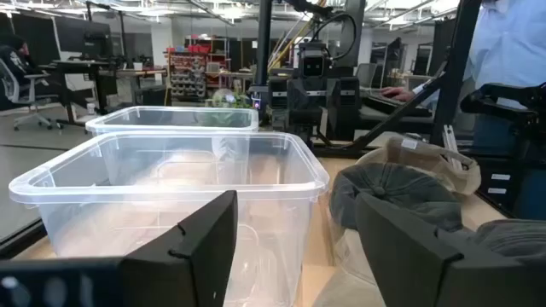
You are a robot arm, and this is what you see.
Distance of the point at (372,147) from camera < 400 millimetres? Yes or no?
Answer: no
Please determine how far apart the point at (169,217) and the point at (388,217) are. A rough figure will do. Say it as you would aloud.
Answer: one hundred sixty-eight millimetres
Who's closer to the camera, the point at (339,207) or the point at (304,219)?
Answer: the point at (304,219)
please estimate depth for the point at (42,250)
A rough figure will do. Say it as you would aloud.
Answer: three hundred thirty-one millimetres
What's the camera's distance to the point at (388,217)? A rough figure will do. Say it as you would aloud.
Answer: eighty-three millimetres
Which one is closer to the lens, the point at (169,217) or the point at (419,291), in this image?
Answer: the point at (419,291)
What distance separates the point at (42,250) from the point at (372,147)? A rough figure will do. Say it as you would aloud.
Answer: six hundred fifty-five millimetres
